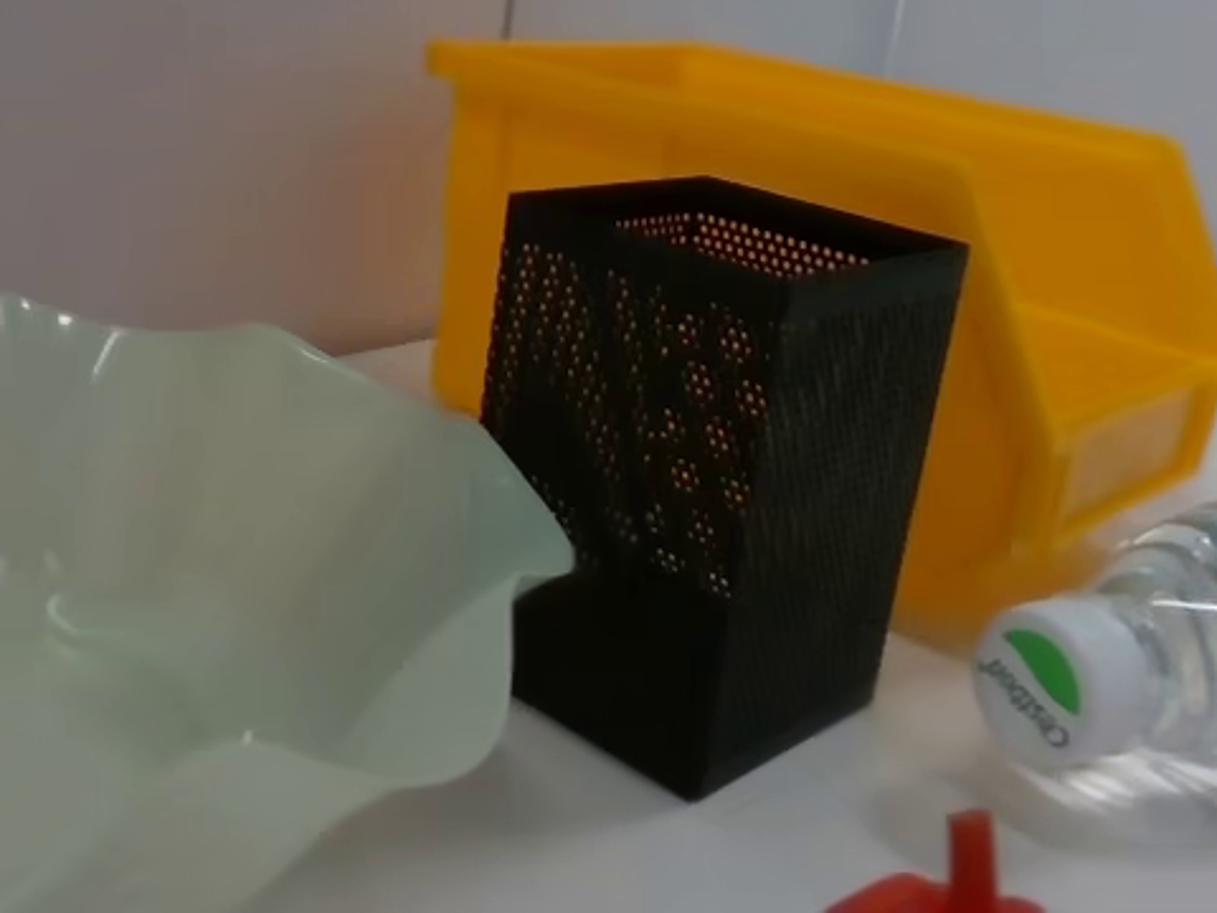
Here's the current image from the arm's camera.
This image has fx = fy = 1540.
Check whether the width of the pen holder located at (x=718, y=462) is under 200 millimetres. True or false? True
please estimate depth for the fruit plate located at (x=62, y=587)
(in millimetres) 350 millimetres
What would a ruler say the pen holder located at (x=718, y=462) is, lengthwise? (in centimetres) 13.4 centimetres
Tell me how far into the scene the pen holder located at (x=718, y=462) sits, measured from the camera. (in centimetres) 29.2 centimetres
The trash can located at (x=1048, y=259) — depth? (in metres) 0.481 metres
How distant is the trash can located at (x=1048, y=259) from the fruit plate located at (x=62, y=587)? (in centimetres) 31.1 centimetres
